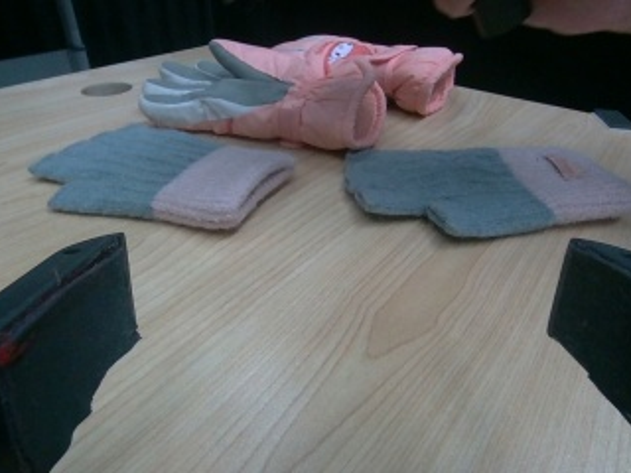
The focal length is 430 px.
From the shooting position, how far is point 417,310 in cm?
18.6

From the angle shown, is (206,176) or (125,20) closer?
(206,176)

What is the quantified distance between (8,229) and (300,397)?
186mm

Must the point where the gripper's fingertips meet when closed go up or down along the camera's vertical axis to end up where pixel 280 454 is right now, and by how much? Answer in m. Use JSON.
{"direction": "down", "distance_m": 0.060}

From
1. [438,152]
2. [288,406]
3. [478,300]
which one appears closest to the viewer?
[288,406]

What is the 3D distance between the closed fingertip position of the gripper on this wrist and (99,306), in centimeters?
5.9

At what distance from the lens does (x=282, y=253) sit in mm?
216

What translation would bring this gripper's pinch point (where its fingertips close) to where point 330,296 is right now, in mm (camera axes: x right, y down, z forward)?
(0, 19, 77)

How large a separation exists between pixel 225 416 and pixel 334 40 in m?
0.38

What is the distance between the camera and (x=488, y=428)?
14.2 cm

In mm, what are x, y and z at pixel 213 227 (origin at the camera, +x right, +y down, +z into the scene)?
(-54, -5, 227)

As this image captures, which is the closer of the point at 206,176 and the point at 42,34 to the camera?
the point at 206,176

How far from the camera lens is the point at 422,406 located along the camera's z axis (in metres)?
0.15

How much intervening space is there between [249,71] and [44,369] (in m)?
0.32

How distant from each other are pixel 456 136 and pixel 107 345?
1.058 ft

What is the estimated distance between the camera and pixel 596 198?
253mm

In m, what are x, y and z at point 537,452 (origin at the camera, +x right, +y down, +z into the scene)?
(0.070, 0.068, 0.136)

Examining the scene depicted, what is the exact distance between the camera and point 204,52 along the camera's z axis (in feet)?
1.87

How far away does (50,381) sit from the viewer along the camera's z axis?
65 millimetres

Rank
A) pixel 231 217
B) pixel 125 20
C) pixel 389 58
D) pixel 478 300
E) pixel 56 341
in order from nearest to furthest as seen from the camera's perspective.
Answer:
pixel 56 341 < pixel 478 300 < pixel 231 217 < pixel 389 58 < pixel 125 20

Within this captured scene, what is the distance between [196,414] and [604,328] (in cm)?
11.9

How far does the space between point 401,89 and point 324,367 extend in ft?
0.93

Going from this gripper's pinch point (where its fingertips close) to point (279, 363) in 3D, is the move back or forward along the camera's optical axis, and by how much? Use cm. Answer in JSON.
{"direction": "forward", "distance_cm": 4.6}

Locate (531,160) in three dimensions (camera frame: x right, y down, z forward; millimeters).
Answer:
(142, -50, 287)

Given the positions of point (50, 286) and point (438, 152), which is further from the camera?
point (438, 152)

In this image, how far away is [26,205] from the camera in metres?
0.24

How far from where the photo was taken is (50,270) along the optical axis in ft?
0.24
